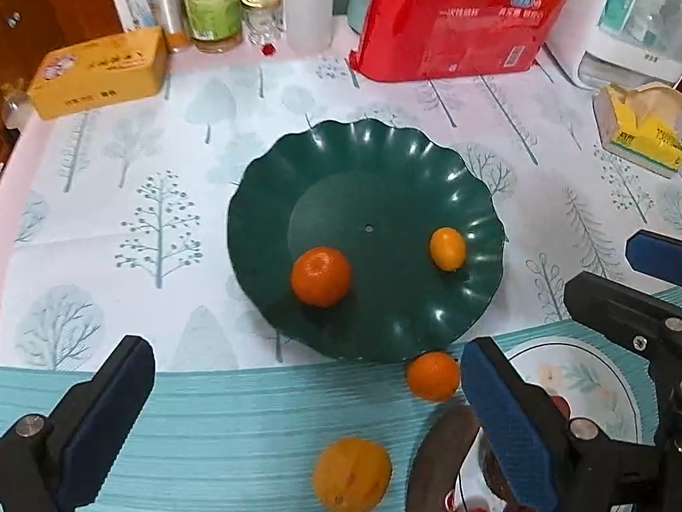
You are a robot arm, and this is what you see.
**Question:** If you measured both the dark green wavy plate @ (x=366, y=189) and the large orange @ (x=321, y=273), which would turn out narrower?
**Answer:** the large orange

**Question:** If the robot picked up the dark green wavy plate @ (x=366, y=189) and carried it over to the large orange @ (x=321, y=273), would it move up or down in the image?
**Answer:** down

**Question:** Which vertical direction in the image is the dark green wavy plate @ (x=366, y=189) from the tangerine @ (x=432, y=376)? Answer up or down.
**Answer:** up

**Question:** Which is it for the tangerine to reach the dark green wavy plate @ (x=366, y=189): farther from the camera, or closer to it?
**Answer:** farther

**Question:** If the robot picked up the large orange @ (x=321, y=273), would it need to carry it left or right to reach the tangerine?
**Answer:** right

